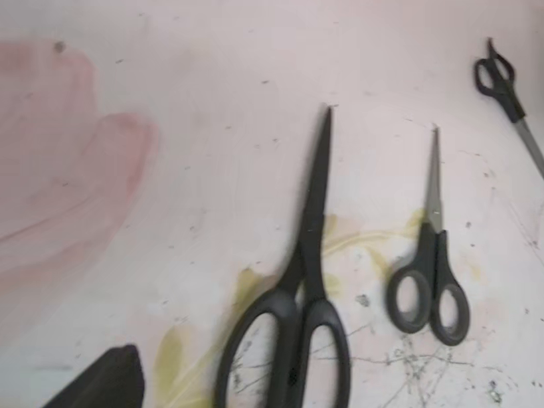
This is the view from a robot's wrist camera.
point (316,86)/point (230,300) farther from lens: point (316,86)
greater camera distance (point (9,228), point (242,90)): point (242,90)
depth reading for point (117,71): 24 cm
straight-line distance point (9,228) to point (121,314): 6 cm
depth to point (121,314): 23 cm
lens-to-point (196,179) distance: 25 cm
